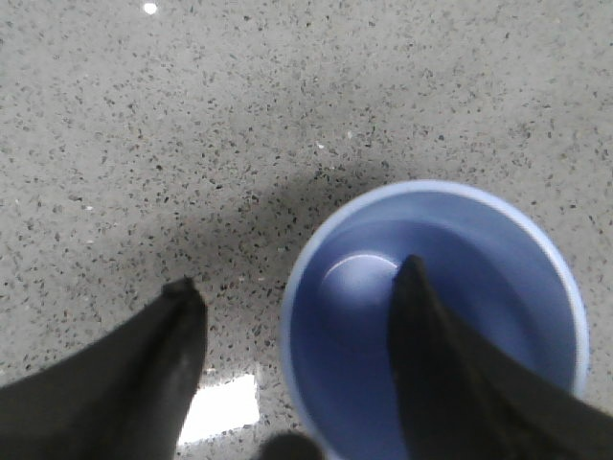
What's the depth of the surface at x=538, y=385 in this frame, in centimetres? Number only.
7.6
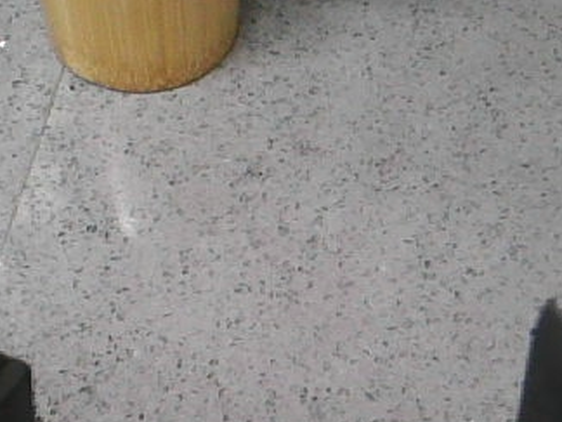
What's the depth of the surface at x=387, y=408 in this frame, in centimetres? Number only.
27.9
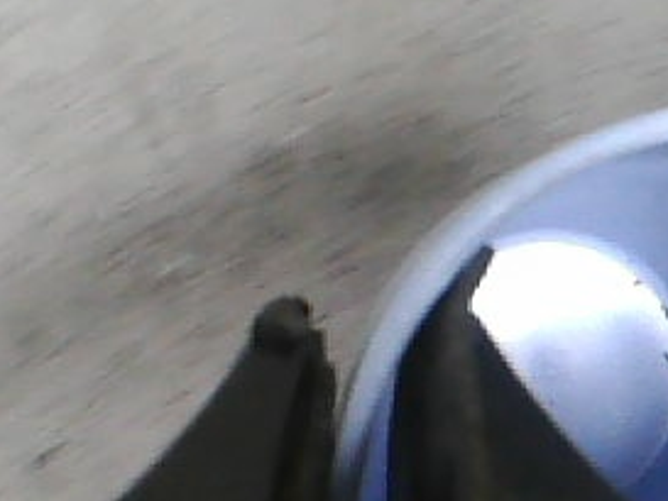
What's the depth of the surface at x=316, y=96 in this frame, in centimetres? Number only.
27.0
